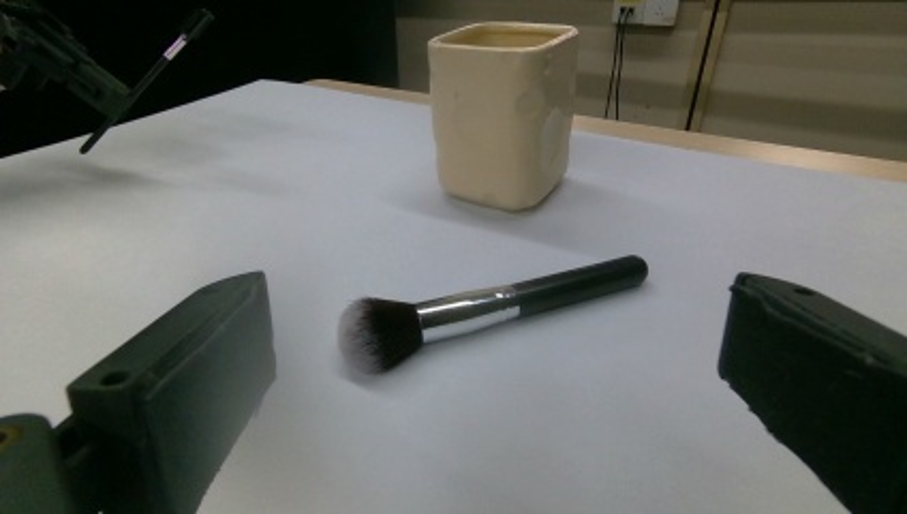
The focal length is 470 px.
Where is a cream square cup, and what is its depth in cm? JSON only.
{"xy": [501, 65], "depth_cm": 26.7}
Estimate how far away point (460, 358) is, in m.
0.221
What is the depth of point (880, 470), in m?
0.062
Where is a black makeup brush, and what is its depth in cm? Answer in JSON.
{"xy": [386, 326], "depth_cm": 21.0}
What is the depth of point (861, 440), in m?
0.064
